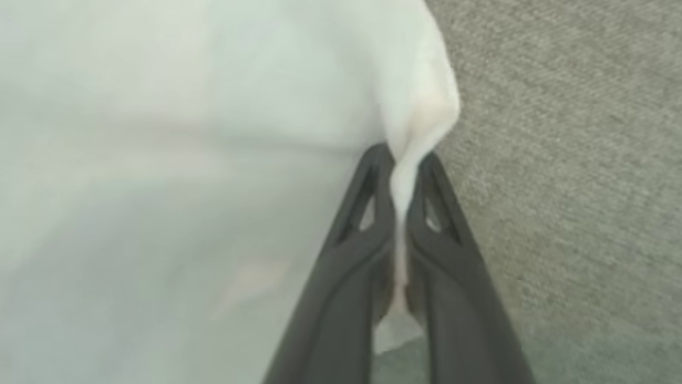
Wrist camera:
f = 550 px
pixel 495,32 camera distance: 95 millimeters
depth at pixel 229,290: 117 millimeters
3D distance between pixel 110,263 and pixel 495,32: 91 millimeters
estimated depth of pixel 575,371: 110 millimeters
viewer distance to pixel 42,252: 118 millimeters
